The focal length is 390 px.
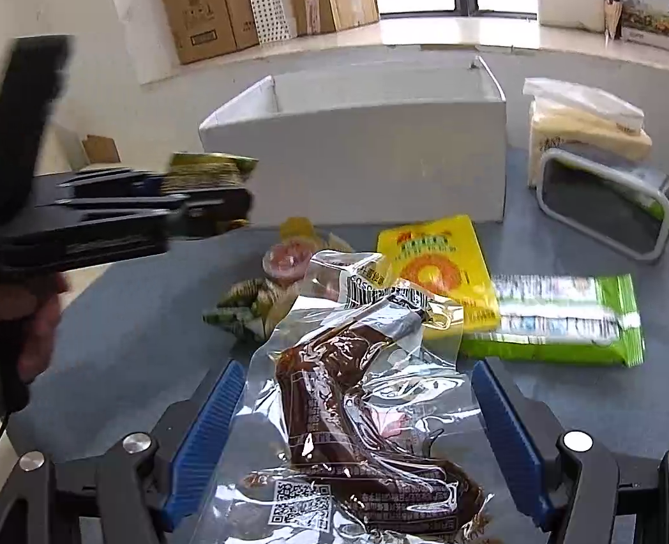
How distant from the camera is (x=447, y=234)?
31.3cm

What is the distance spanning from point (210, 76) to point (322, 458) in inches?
32.77

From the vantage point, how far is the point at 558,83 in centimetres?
31.8

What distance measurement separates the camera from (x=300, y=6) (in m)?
0.816

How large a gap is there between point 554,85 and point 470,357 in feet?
0.948

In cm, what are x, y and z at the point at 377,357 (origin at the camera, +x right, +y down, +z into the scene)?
(1.6, 3.2, 14.5)

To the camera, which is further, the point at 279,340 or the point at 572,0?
the point at 572,0

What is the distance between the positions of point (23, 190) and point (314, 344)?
14.5cm

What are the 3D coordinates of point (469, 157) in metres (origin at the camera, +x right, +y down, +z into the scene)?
(0.116, -0.099, 0.314)

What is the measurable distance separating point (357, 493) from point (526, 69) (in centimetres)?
56.3

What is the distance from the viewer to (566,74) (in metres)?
0.428

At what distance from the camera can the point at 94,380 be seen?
28.2cm

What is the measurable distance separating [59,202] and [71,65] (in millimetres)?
1279

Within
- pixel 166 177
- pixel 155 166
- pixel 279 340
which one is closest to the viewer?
pixel 279 340

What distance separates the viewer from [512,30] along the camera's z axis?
60.0 centimetres

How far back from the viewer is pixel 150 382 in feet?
0.898

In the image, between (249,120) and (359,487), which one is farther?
(249,120)

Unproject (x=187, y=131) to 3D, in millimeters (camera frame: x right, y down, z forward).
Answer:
(-369, -345, 886)

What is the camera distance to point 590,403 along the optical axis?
7.58 inches

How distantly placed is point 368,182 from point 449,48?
0.317 meters

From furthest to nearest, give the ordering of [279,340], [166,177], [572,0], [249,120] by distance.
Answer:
[572,0] → [249,120] → [166,177] → [279,340]

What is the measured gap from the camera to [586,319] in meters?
0.216
